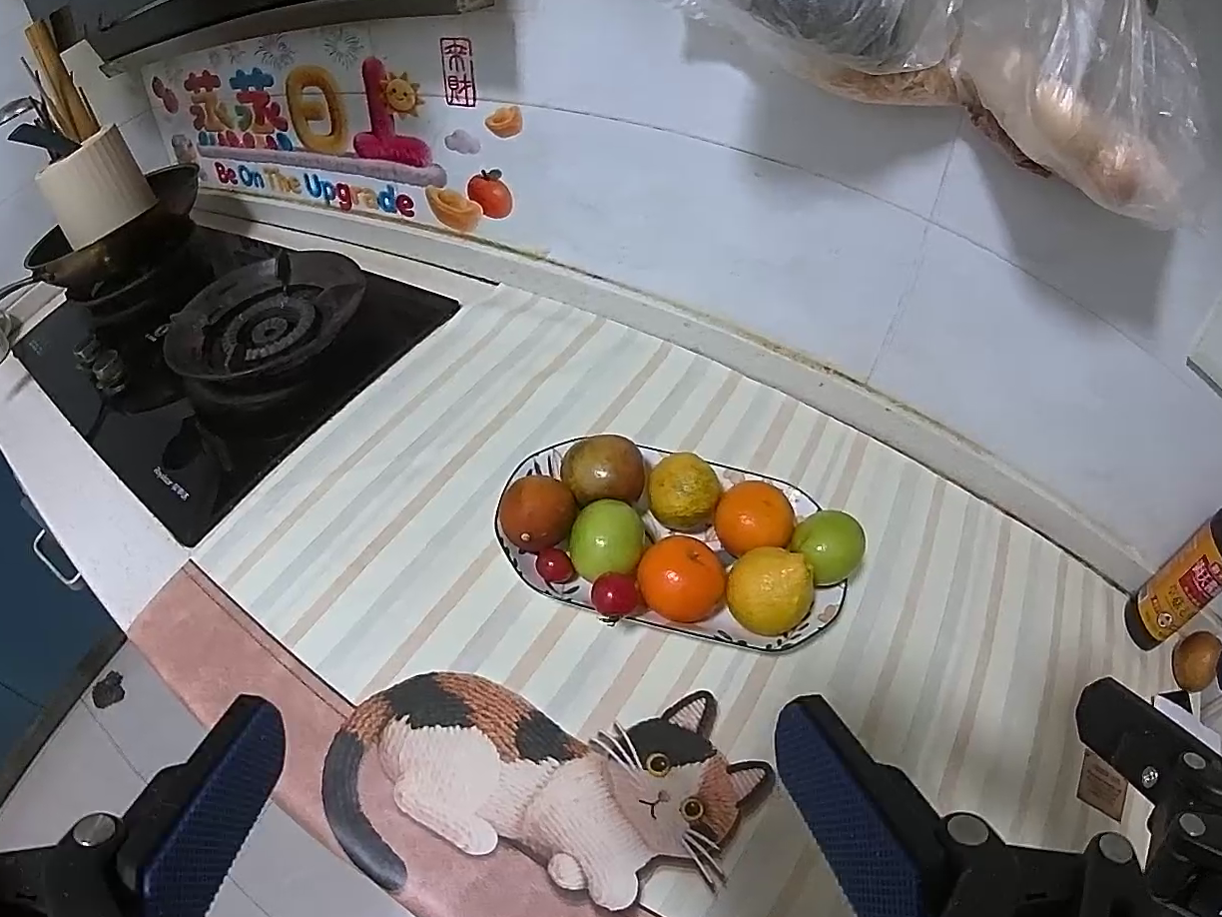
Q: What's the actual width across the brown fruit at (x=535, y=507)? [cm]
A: 5.3 cm
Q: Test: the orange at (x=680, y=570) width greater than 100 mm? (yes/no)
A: No
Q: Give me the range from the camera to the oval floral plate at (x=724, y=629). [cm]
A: 41.9 cm
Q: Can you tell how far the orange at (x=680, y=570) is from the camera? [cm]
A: 40.4 cm
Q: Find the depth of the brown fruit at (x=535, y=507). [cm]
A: 43.0 cm
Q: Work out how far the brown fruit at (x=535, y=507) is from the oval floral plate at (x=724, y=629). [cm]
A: 16.1 cm
